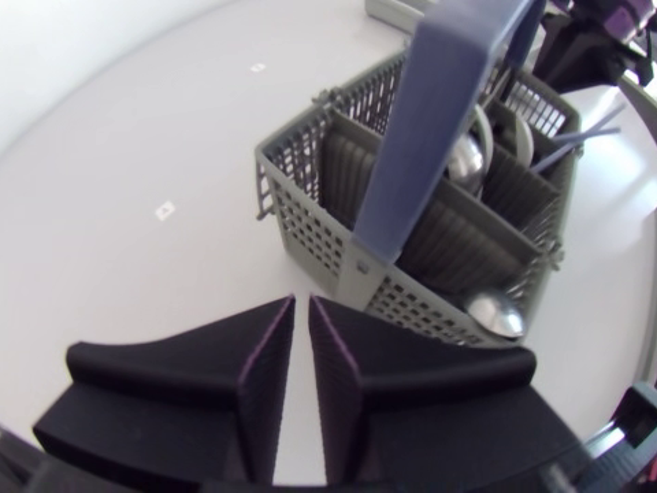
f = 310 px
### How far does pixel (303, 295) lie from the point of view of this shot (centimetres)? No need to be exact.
~23 cm

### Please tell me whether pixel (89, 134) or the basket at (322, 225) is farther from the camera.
Pixel (89, 134)

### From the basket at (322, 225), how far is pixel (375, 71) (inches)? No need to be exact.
~4 in

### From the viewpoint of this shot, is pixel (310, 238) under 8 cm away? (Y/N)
N

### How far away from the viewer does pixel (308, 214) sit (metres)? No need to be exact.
~0.16 m

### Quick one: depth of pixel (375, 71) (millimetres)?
~180 mm

